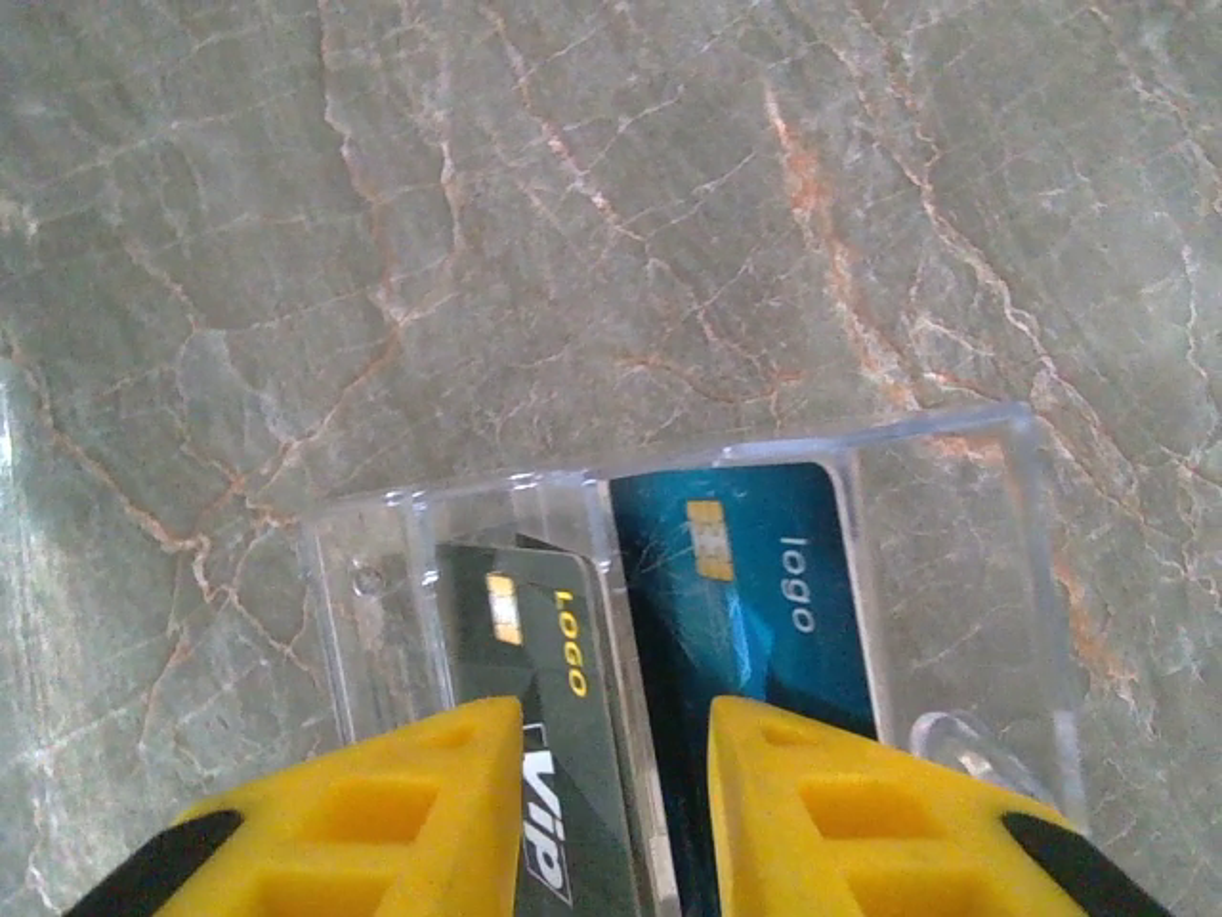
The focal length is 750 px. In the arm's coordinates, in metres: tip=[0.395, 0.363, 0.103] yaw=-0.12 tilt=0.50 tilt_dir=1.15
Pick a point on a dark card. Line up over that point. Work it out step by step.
Dark card: at (564, 669)
Spot straight below the gripper: (612, 714)
Error right in the image ≈ -0.006 m
Error up in the image ≈ 0.004 m
Image right, in the arm's axes = (cos(yaw), sin(yaw)) = (cos(-0.12), sin(-0.12)) = (0.993, -0.120)
Image up, in the arm's axes = (-sin(yaw), cos(yaw)) = (0.120, 0.993)
Move = error right × image right + error up × image up = -0.006 × (0.993, -0.120) + 0.004 × (0.120, 0.993) = (-0.005, 0.005) m
Target = tip + move = (0.395, 0.363) + (-0.005, 0.005) = (0.390, 0.368) m
Length of the move = √((-0.005)² + 0.005²) = 0.007 m
Lined up already (within 0.02 m)? 0.007 < 0.02, so yes
